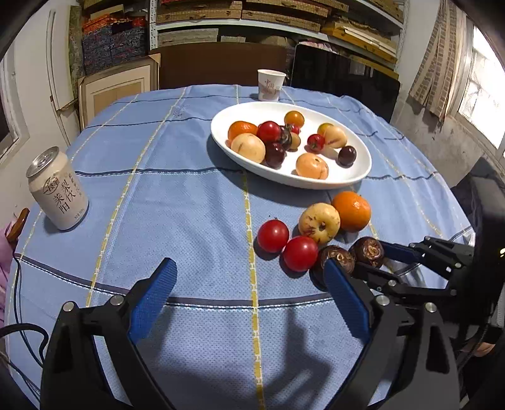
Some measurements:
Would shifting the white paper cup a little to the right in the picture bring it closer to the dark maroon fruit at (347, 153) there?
Yes.

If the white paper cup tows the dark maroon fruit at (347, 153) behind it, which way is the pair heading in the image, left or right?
Left.

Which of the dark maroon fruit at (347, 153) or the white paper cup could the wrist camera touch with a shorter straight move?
The dark maroon fruit.

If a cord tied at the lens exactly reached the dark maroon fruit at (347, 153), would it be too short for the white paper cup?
Yes.

